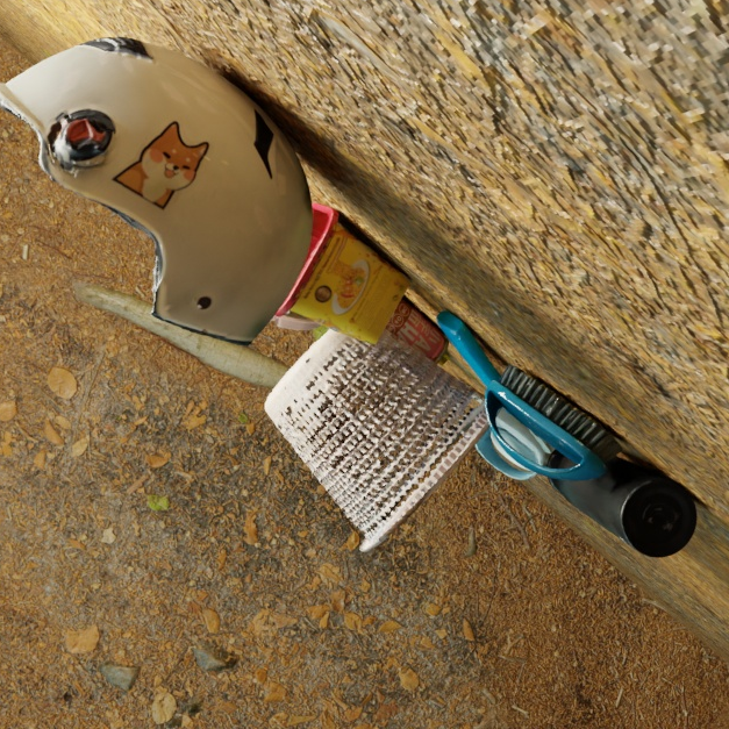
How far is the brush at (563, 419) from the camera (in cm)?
96.9
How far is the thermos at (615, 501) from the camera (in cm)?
102.7
